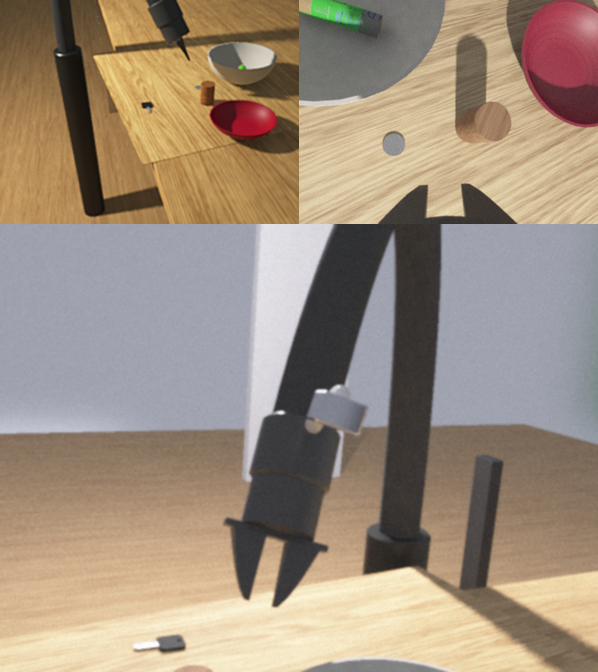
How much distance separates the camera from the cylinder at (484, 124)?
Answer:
20.4 centimeters.
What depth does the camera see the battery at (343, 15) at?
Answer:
20.9 centimeters.
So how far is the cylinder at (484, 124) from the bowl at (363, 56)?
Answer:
12.4 centimeters.
